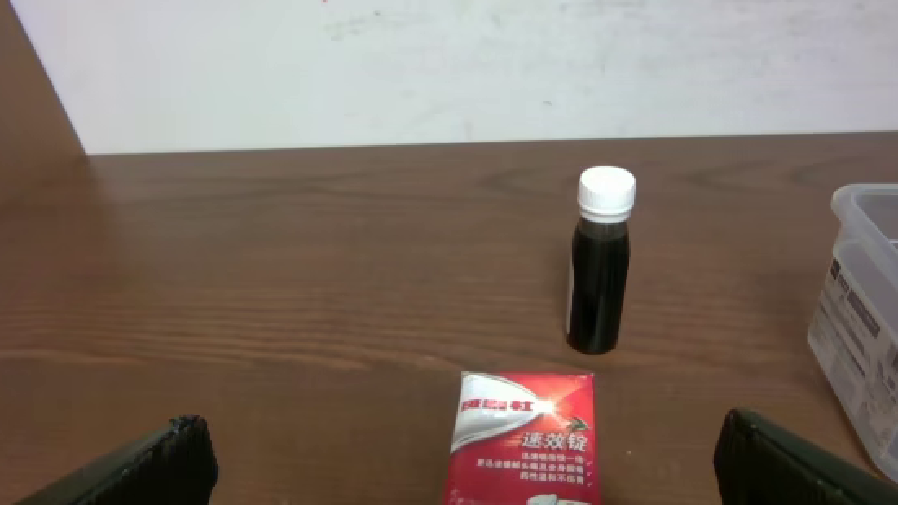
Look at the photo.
<question>Please identify whether the white cap at (x=605, y=183) or the red box at (x=522, y=489) is farther from the gripper's fingertips.</question>
<answer>The white cap</answer>
<question>Identify which of the bottle and the white printed sticker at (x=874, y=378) is farther from the gripper's fingertips.</question>
<answer>The white printed sticker</answer>
<question>Answer left or right: which side of the container at (x=889, y=338) is the hand on in the photo?</question>
<answer>Left</answer>
<question>Taking the red box at (x=522, y=489) as the starting point, is the container at (x=889, y=338) up or down in the frame?</question>
<answer>Up</answer>
